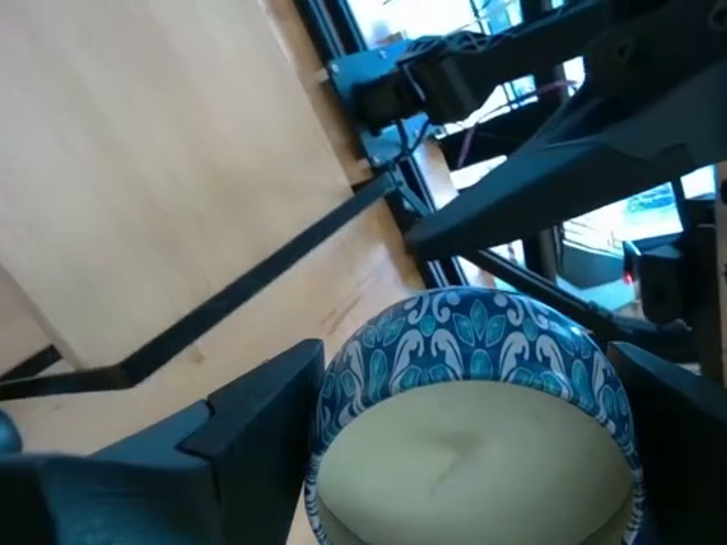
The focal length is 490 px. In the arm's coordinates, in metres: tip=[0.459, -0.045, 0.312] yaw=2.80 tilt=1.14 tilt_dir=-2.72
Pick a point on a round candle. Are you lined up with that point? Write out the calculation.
Round candle: pixel (476, 432)
Where the gripper would land if it went straight down: (109, 397)
Offset right in the picture ≈ -0.015 m (as if seen from straight overhead; perspective puts the point's pixel right of the landing spot)
Offset up in the picture ≈ -0.015 m
Picture right, in the arm's axes = (cos(yaw), sin(yaw)) = (cos(2.80), sin(2.80)) = (-0.942, 0.335)
Picture up, in the arm's axes = (-sin(yaw), cos(yaw)) = (-0.335, -0.942)
Move = offset right × picture right + offset up × picture up = -0.015 × (-0.942, 0.335) + (-0.015) × (-0.335, -0.942) = (0.019, 0.009) m
New position = tip + move = (0.459, -0.045) + (0.019, 0.009) = (0.478, -0.036) m
Length of the move = √(0.019² + 0.009²) = 0.021 m
Lined up (within 0.02 m)? 0.021 ≥ 0.02, so no
